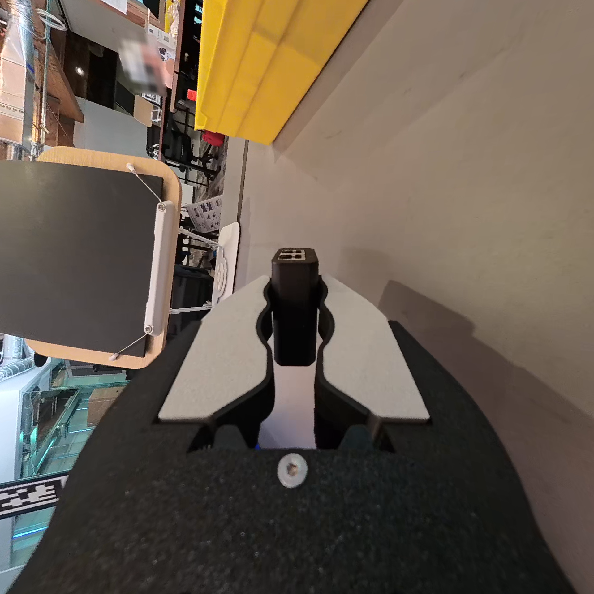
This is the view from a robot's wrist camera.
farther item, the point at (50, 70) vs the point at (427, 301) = point at (50, 70)
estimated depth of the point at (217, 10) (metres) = 0.35
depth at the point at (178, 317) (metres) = 1.74
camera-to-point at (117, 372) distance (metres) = 1.69
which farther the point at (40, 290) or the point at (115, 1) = point at (115, 1)
